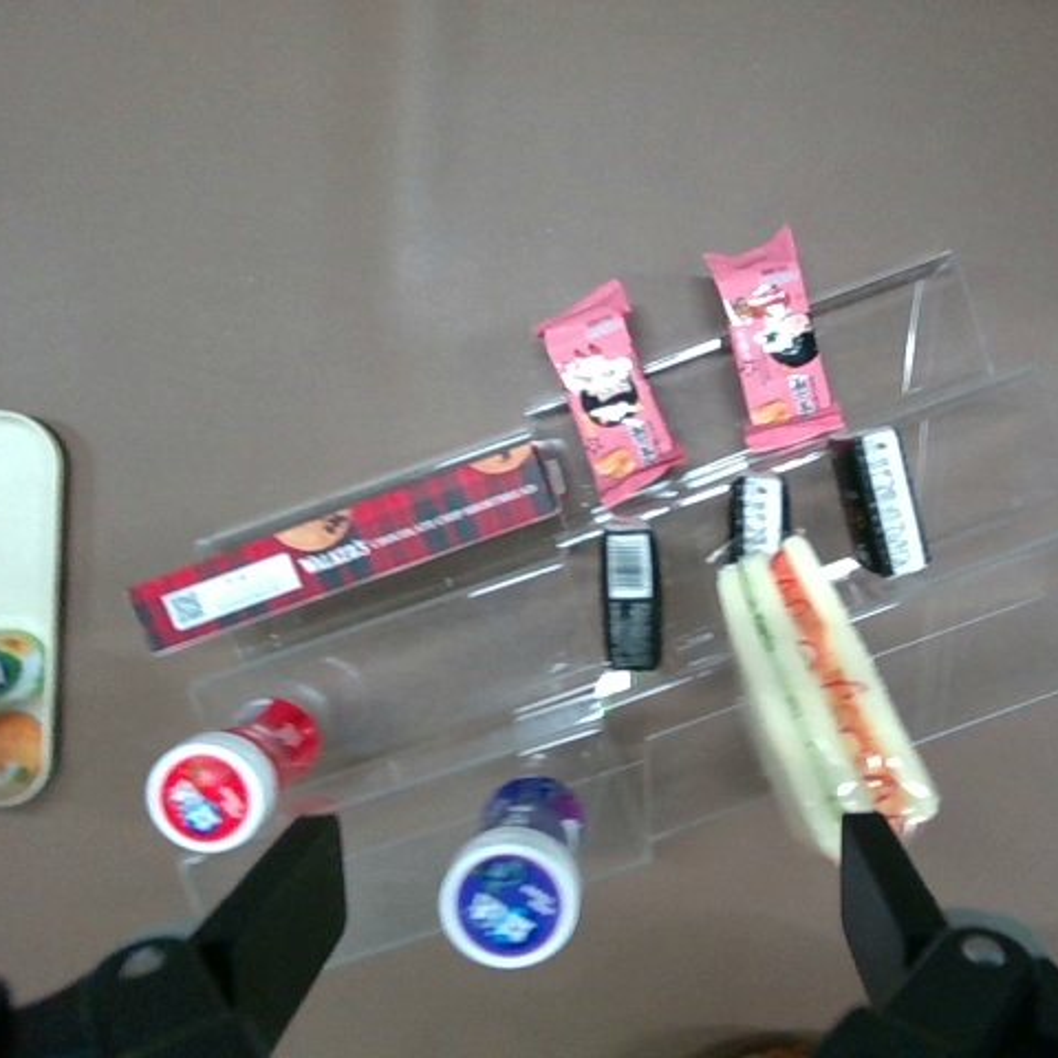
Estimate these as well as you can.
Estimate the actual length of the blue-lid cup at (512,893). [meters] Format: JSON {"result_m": 0.087}
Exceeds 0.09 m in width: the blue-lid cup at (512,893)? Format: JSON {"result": false}
